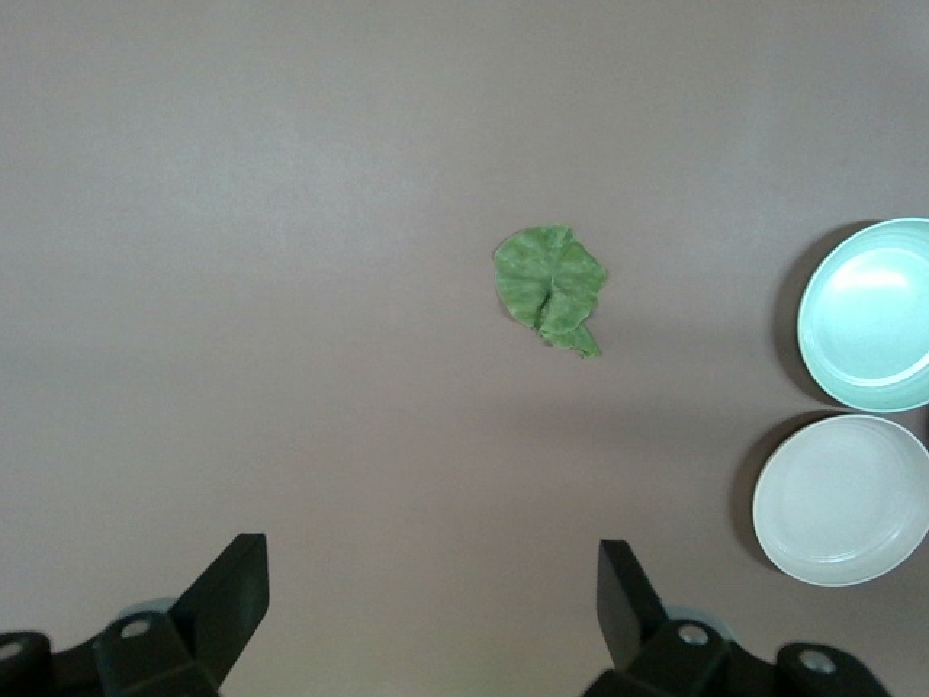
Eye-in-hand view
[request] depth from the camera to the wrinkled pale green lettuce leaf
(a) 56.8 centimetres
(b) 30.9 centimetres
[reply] (a) 56.8 centimetres
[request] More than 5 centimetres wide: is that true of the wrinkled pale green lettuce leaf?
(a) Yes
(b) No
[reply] (a) Yes
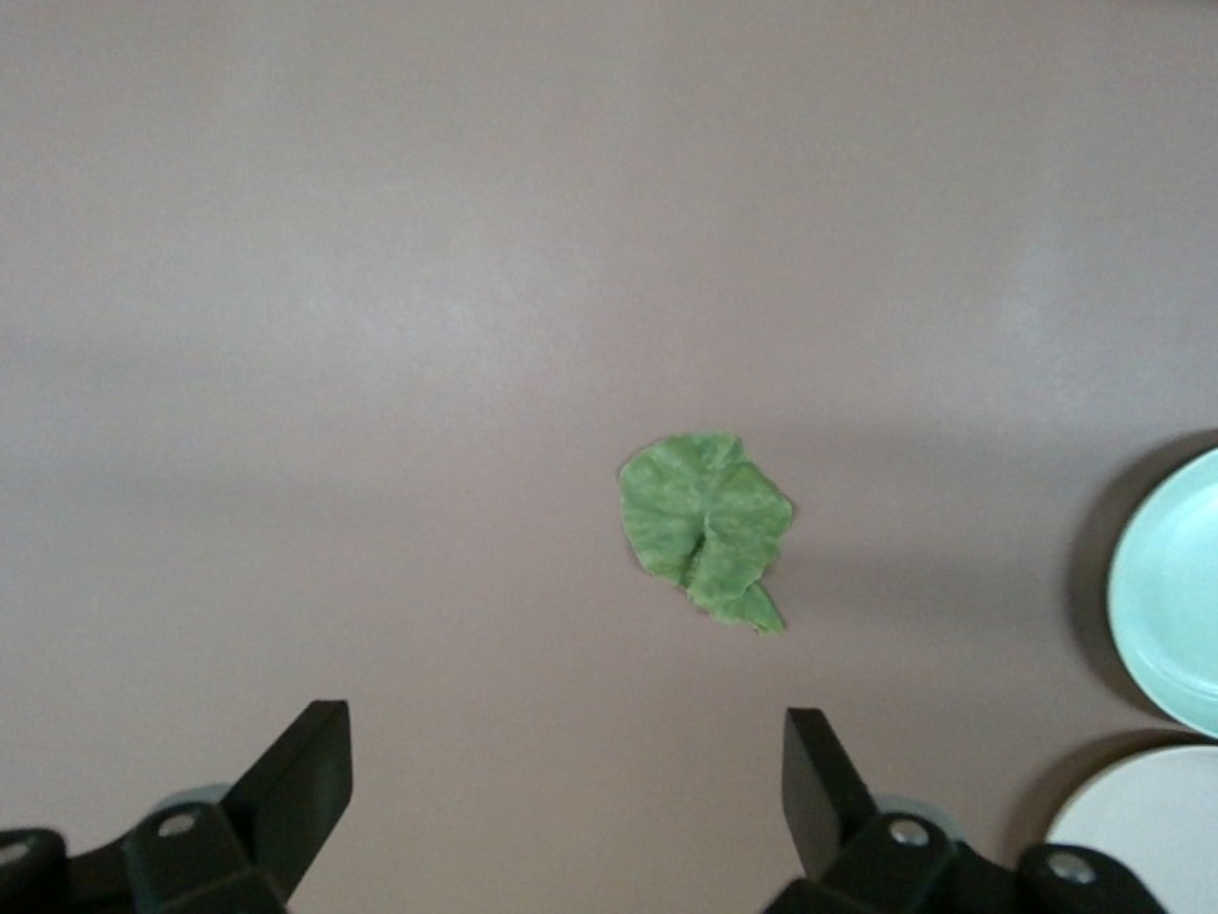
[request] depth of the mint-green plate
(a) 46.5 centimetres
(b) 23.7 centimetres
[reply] (a) 46.5 centimetres
